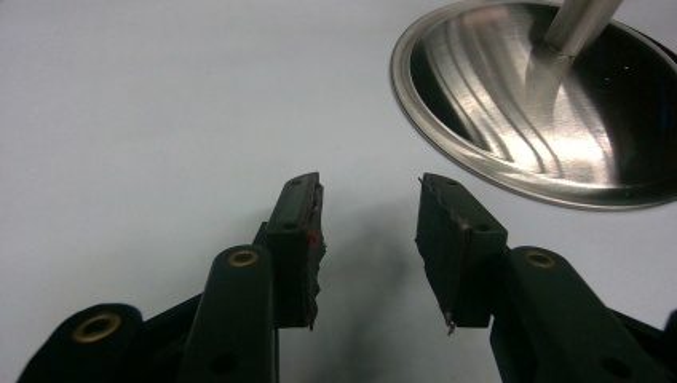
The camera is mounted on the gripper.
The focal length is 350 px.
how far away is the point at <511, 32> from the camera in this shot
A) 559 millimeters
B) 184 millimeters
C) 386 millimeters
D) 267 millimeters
B)
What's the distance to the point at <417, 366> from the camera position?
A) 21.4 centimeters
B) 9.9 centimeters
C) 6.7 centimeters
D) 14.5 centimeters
B)
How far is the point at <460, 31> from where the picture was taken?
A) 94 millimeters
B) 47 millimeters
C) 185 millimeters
C)
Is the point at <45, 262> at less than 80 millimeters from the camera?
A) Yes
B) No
B)
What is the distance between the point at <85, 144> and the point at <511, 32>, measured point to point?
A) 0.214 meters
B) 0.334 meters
A)
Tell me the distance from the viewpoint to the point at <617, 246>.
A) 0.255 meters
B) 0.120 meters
B)
